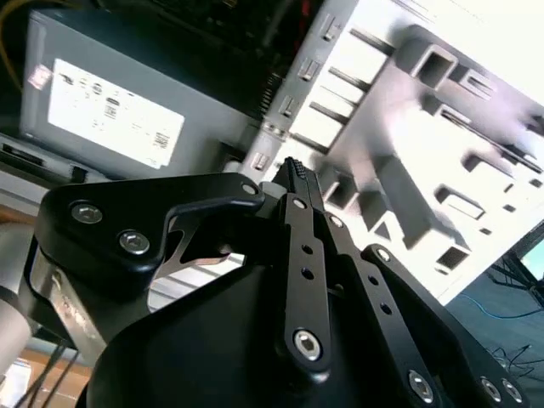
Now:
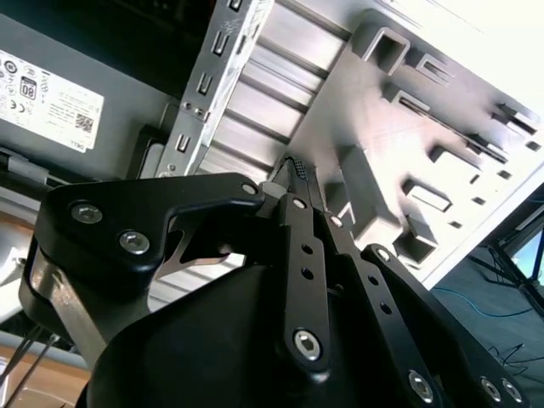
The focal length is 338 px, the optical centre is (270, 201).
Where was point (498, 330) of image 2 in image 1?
[505, 331]
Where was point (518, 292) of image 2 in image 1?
[527, 294]
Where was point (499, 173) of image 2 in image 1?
[531, 182]
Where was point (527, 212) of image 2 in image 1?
hidden
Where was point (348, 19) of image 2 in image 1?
[394, 35]
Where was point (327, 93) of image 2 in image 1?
[368, 105]
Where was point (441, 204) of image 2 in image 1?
[474, 212]
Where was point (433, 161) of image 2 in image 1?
[469, 170]
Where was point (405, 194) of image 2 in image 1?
[440, 202]
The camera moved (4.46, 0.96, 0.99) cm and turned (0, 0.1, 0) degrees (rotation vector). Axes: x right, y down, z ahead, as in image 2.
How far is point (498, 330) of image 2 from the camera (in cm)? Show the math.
Same point in image 1: (505, 331)
Lens distortion: small
Corrected for the turn = (505, 331) rotated by (0, -0.1, 0) degrees = (504, 331)
Parallax in x = 504 − 498 = 6 px, too small to triangulate
Estimated depth ≈ 176.3 cm
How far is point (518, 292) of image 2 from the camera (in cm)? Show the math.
Same point in image 1: (527, 294)
Lens distortion: small
Corrected for the turn = (527, 294) rotated by (0, -0.1, 0) degrees = (526, 294)
Parallax in x = 526 − 518 = 8 px, too small to triangulate
Estimated depth ≈ 160.6 cm
